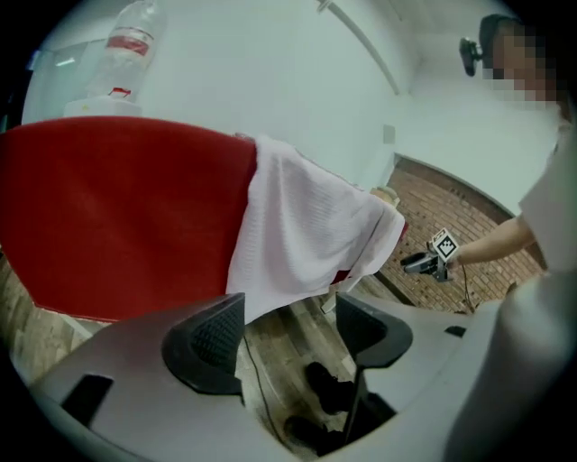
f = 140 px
The z-distance from the camera to the spot at pixel x=306, y=115 is 77.8 centimetres.
Subtracting the depth of the spot at pixel x=277, y=317 from that of the spot at pixel x=373, y=166 gives 65.9 centimetres.
For the spot at pixel x=311, y=336 versus the spot at pixel x=390, y=160, the deeper object is the spot at pixel x=390, y=160.
Measured from the camera, the spot at pixel x=334, y=111 is 83.5 centimetres away.
From the viewpoint of this photo, the spot at pixel x=391, y=139 is 116.0 centimetres away.
